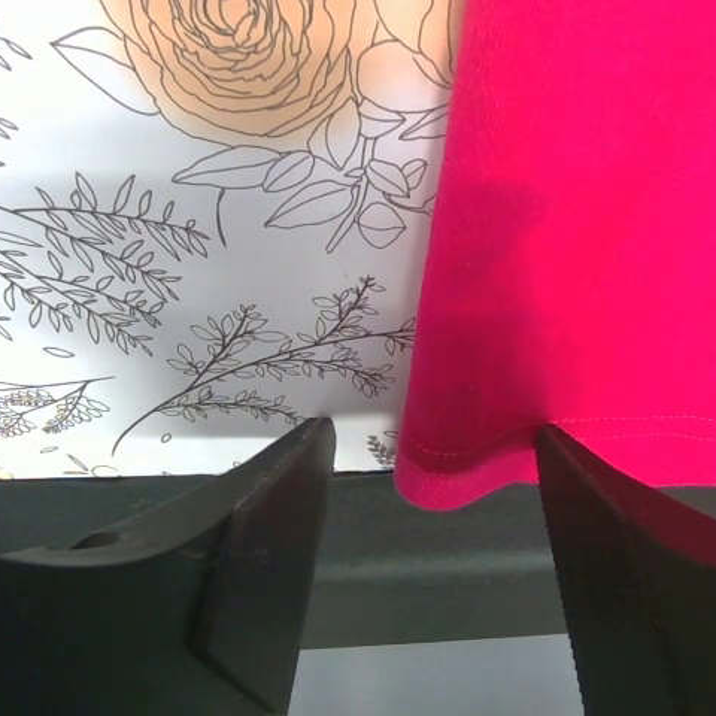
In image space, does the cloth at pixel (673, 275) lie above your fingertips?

yes

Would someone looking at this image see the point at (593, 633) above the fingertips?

no

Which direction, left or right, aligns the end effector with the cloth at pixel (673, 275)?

right

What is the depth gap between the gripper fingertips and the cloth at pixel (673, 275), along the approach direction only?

1.2 centimetres

